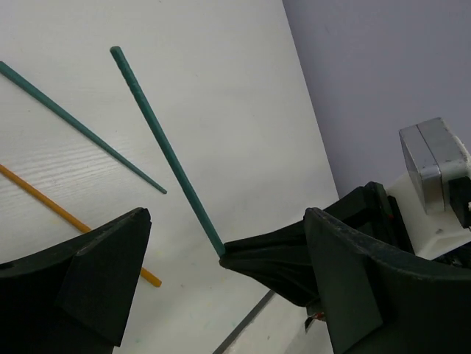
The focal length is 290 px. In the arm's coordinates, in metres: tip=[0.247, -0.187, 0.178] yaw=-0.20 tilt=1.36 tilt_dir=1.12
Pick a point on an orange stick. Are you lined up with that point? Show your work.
Orange stick: at (81, 226)
Going straight down, the gripper lands at: (84, 244)
Error right in the picture ≈ -0.007 m
Error up in the picture ≈ 0.015 m
Picture right, in the arm's axes = (cos(yaw), sin(yaw)) = (cos(-0.20), sin(-0.20)) = (0.980, -0.199)
Picture up, in the arm's axes = (-sin(yaw), cos(yaw)) = (0.199, 0.980)
Move = error right · picture right + error up · picture up = -0.007 · (0.980, -0.199) + 0.015 · (0.199, 0.980) = (-0.004, 0.016) m
Target = tip + move = (0.247, -0.187) + (-0.004, 0.016) = (0.243, -0.171) m
Length of the move = √((-0.004)² + 0.016²) = 0.016 m
Lined up (within 0.02 m)? 0.016 < 0.02, so yes
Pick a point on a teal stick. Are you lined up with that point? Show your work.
Teal stick: at (54, 107)
Going straight down, the gripper lands at: (84, 244)
Error right in the picture ≈ -0.051 m
Error up in the picture ≈ 0.114 m
Picture right, in the arm's axes = (cos(yaw), sin(yaw)) = (cos(-0.20), sin(-0.20)) = (0.980, -0.199)
Picture up, in the arm's axes = (-sin(yaw), cos(yaw)) = (0.199, 0.980)
Move = error right · picture right + error up · picture up = -0.051 · (0.980, -0.199) + 0.114 · (0.199, 0.980) = (-0.027, 0.122) m
Target = tip + move = (0.247, -0.187) + (-0.027, 0.122) = (0.220, -0.065) m
Length of the move = √((-0.027)² + 0.122²) = 0.125 m
Lined up (within 0.02 m)? 0.125 ≥ 0.02, so no
